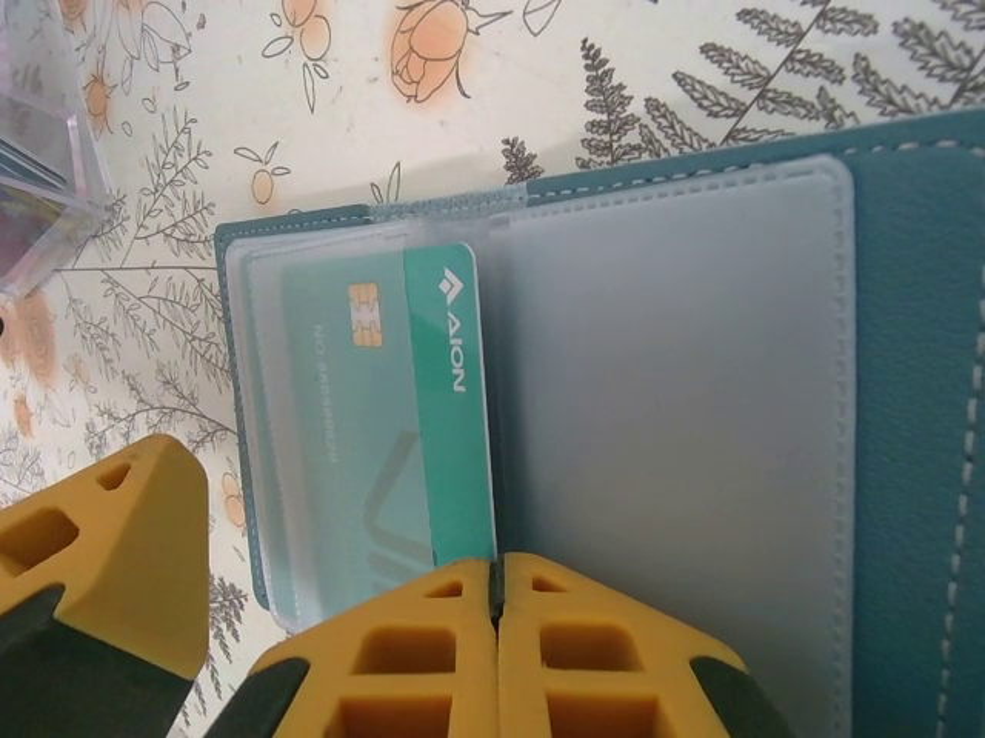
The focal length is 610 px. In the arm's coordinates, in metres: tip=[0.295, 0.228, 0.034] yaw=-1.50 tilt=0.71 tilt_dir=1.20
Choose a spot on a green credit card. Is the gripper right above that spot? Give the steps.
Green credit card: pixel (447, 415)
Spot straight below the gripper: (543, 557)
Offset right in the image ≈ -0.010 m
Offset up in the image ≈ 0.026 m
Image right, in the arm's axes = (cos(yaw), sin(yaw)) = (cos(-1.50), sin(-1.50)) = (0.071, -0.997)
Image up, in the arm's axes = (-sin(yaw), cos(yaw)) = (0.997, 0.071)
Move = offset right × image right + offset up × image up = -0.010 × (0.071, -0.997) + 0.026 × (0.997, 0.071) = (0.025, 0.012) m
New position = tip + move = (0.295, 0.228) + (0.025, 0.012) = (0.320, 0.240) m
Distance to move = √(0.025² + 0.012²) = 0.028 m
Lined up (within 0.02 m)? 0.028 ≥ 0.02, so no
